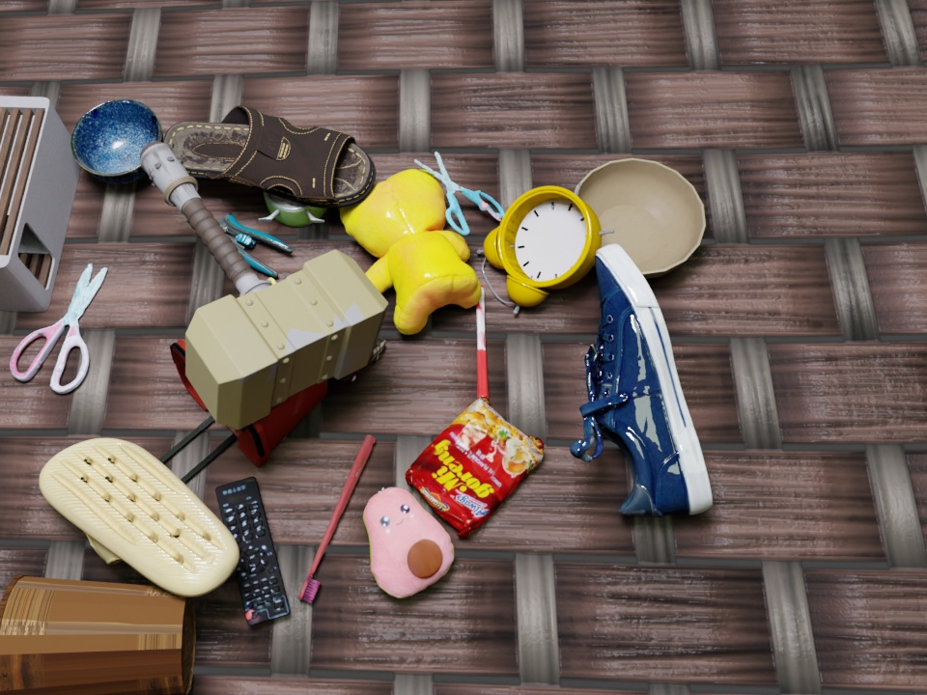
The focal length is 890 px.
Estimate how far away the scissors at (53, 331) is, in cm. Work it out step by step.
Edges: (90, 263), (51, 389)
Actual span across the view ≈ 15.8 cm
Span in pixels = √((90 - 51)² + (389 - 263)²) = 132 px
Depth = focal length · actual span / span in pixels = 890 · 15.8 / 132 = 106.5 cm
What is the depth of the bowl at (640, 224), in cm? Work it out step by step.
Edges: (616, 159), (674, 268)
Actual span across the view ≈ 14.4 cm
Span in pixels = √((674 - 616)² + (268 - 159)²) = 123 px
Depth = focal length · actual span / span in pixels = 890 · 14.4 / 123 = 104.2 cm
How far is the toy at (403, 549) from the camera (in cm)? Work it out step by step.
Edges: (405, 488), (405, 598)
Actual span across the view ≈ 11.3 cm
Span in pixels = 598 - 488 = 110 px
Depth = focal length · actual span / span in pixels = 890 · 11.3 / 110 = 91.4 cm
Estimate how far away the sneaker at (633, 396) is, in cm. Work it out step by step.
Edges: (602, 246), (678, 513)
Actual span across the view ≈ 29.2 cm
Span in pixels = √((678 - 602)² + (513 - 246)²) = 278 px
Depth = focal length · actual span / span in pixels = 890 · 29.2 / 278 = 93.5 cm
